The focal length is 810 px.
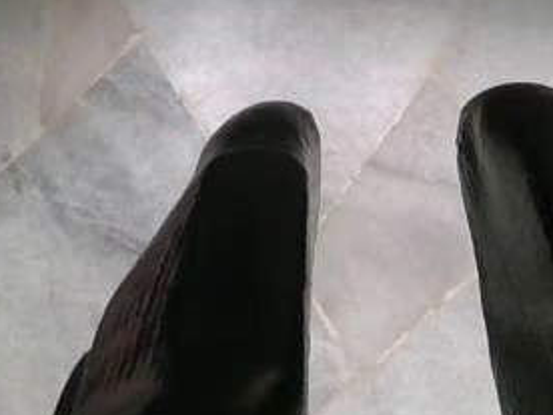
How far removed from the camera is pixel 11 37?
640mm

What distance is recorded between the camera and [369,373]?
2.076 ft

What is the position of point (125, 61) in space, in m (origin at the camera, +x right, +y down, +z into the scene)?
(-0.120, -0.118, 0.633)

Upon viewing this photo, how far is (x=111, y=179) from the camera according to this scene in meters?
0.64

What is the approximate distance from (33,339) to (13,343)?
1.7cm

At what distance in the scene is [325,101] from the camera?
623mm

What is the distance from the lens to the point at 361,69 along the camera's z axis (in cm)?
61.9

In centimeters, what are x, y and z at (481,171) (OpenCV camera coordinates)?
(2.3, -0.4, 9.0)

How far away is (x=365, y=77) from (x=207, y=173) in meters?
0.55

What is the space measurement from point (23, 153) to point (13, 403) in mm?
199

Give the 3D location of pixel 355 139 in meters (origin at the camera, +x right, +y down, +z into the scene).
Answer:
(0.062, -0.055, 0.624)

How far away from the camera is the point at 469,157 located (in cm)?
9.5

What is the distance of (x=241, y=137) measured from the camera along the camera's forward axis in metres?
0.09

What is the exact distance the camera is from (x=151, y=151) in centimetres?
64.0

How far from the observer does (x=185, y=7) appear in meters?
0.62
